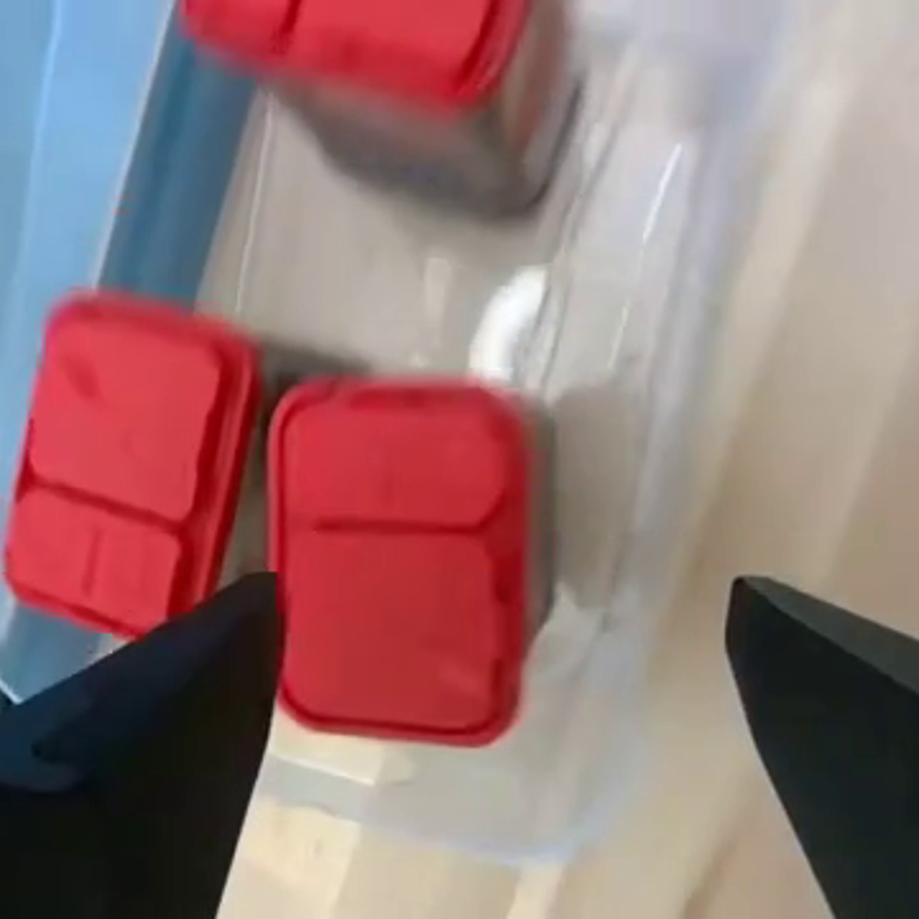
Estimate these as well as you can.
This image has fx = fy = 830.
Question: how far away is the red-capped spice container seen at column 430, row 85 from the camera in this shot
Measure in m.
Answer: Around 0.13 m.

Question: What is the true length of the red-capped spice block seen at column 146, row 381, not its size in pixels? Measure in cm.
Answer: Looks like 6 cm.

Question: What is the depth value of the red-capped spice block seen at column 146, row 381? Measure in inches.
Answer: 6 in.

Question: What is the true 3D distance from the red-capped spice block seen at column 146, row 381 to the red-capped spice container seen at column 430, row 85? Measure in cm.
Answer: The distance is about 7 cm.

